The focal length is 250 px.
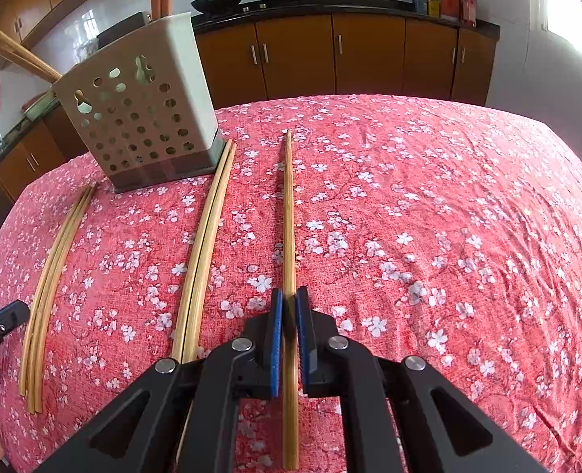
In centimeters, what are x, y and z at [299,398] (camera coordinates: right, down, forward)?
(0.4, 7.6, 9.8)

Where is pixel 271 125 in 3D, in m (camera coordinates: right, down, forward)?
(-0.022, -0.122, 0.254)

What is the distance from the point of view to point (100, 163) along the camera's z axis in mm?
187

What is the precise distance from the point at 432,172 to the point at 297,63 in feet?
3.93

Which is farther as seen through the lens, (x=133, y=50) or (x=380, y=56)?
(x=380, y=56)

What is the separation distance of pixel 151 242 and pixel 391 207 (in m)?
0.18

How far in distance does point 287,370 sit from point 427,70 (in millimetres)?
1622

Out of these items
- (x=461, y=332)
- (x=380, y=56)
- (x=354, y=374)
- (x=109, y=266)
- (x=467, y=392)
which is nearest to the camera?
(x=354, y=374)

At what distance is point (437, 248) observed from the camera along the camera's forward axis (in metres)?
0.14

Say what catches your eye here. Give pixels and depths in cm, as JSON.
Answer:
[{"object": "single chopstick", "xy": [289, 221], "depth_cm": 16.0}, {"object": "perforated holder", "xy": [141, 121], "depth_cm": 16.1}, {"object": "red floral tablecloth", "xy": [451, 233], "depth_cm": 14.4}]

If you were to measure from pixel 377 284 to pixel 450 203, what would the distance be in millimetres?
96

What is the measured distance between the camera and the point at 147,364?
0.365 ft

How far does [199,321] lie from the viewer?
0.12 meters

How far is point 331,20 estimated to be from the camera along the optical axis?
2.832ft

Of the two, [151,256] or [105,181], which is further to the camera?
[105,181]

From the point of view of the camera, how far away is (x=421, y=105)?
10.84 inches

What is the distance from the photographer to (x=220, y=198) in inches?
7.11

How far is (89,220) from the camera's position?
0.20 meters
